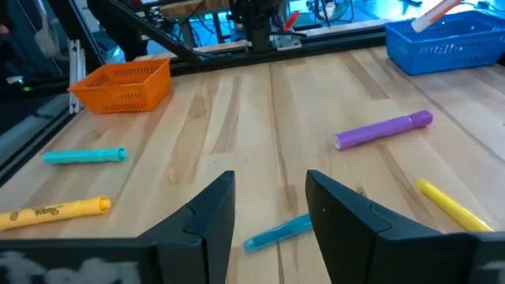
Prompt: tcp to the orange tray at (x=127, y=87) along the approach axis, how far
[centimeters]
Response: 33.1 centimeters

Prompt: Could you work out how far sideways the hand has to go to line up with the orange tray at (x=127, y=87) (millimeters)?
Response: left: 215 millimeters

